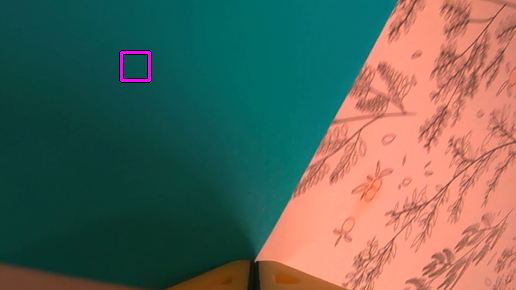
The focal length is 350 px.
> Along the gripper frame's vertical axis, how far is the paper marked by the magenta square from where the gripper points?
Jog 57 mm up.
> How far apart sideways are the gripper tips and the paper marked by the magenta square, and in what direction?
It comes to 22 mm to the left.
